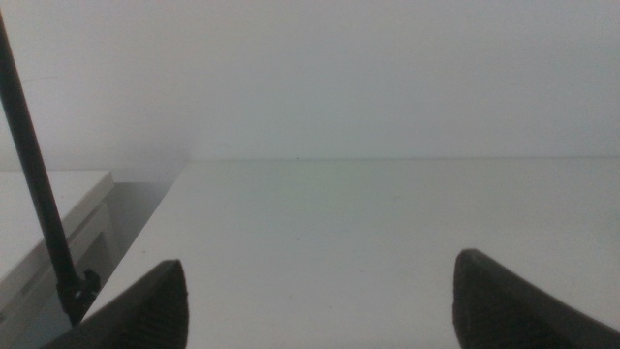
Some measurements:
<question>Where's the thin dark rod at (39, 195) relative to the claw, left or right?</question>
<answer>I'm going with left.</answer>
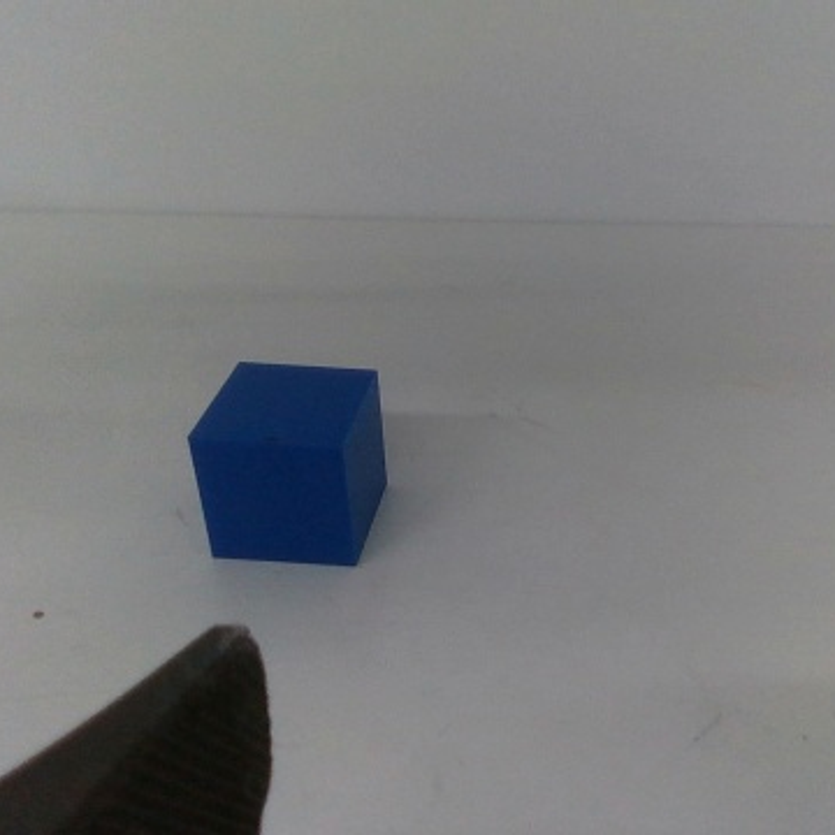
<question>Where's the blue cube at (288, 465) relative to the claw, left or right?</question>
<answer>I'm going with left.</answer>
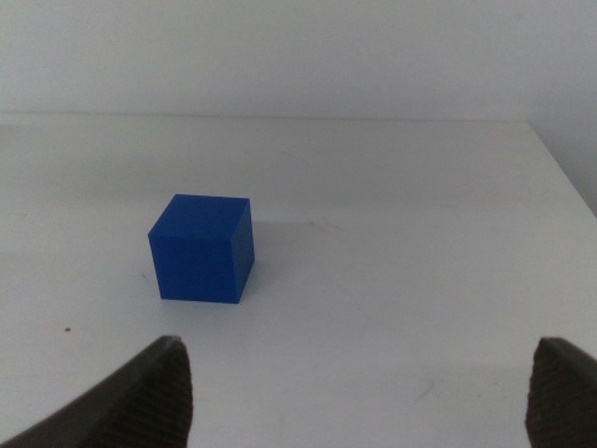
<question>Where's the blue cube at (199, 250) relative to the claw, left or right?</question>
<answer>I'm going with left.</answer>
